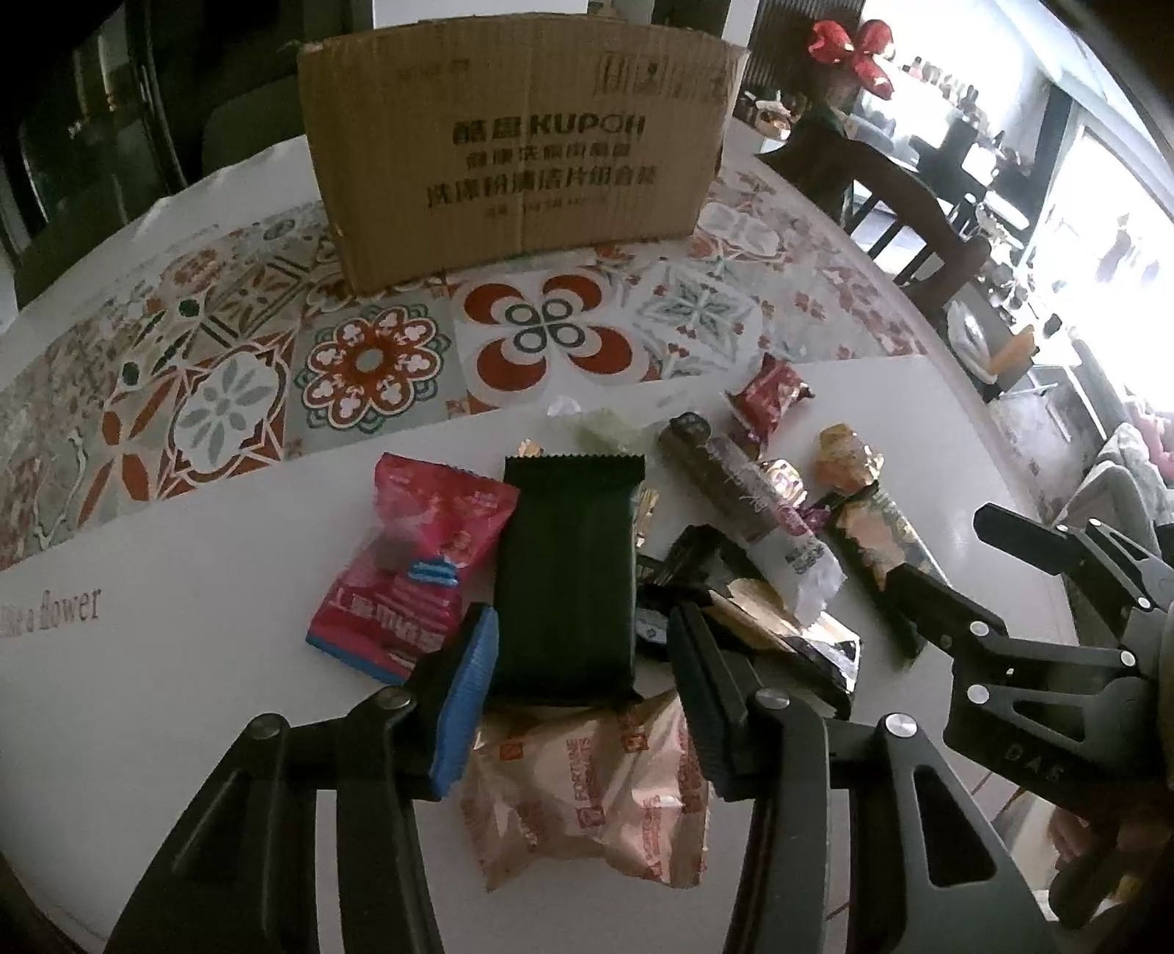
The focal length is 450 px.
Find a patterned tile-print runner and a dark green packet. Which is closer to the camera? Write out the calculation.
Patterned tile-print runner: at (234, 359), depth: about 19.3 cm
Dark green packet: at (564, 594), depth: about 13.7 cm
Depths: 13.7 < 19.3
Closer to the camera: dark green packet
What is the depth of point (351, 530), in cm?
15.9
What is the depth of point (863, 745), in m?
0.062
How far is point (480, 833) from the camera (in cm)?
10.3
